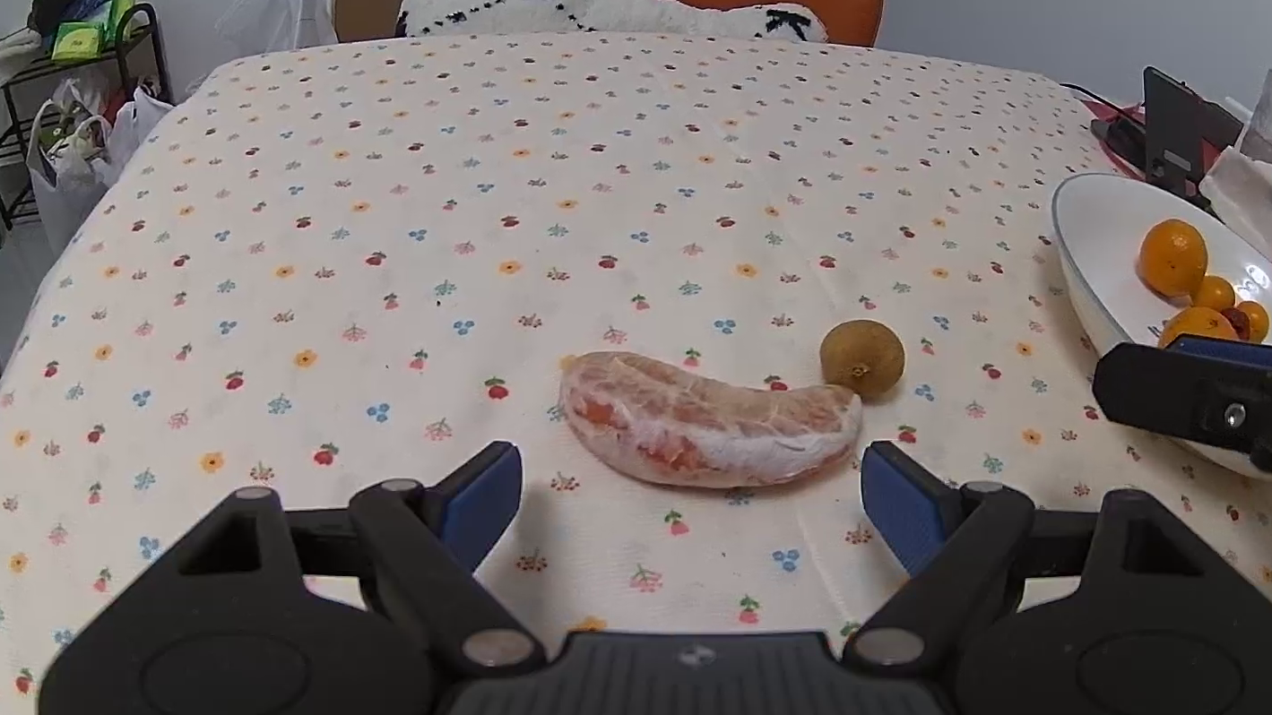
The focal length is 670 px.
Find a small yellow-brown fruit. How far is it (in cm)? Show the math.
Position in the image: (862, 357)
Edges: (824, 339), (901, 375)
Size in pixels = √((901 - 824)² + (375 - 339)²) = 85 px
True size ≈ 2.8 cm
Depth = focal length · true size / size in pixels = 670 · 2.8 / 85 = 22.1 cm
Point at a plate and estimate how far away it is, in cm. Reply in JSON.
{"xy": [1102, 215], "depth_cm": 29.7}
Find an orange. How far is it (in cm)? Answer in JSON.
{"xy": [1172, 267], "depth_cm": 27.2}
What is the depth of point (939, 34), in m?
1.390
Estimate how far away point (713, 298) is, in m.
0.241
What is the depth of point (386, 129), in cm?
30.2
